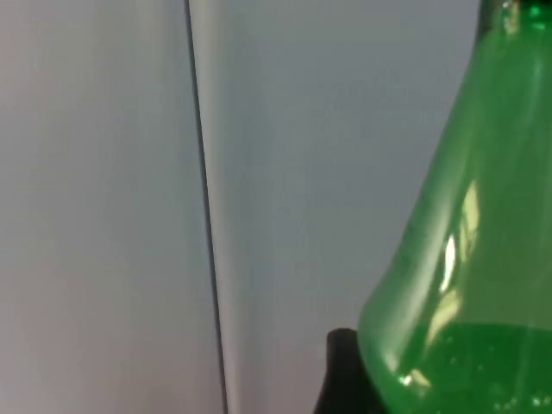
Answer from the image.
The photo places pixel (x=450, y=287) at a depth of 9.9 inches.
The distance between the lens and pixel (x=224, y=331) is 12.2 inches.
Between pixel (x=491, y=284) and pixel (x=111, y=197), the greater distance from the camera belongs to pixel (x=111, y=197).
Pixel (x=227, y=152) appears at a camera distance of 11.2 inches.
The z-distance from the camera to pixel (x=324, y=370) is 11.5 inches.
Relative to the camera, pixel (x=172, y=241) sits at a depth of 12.1 inches.
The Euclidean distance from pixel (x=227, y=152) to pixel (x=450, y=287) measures 5.2 inches.
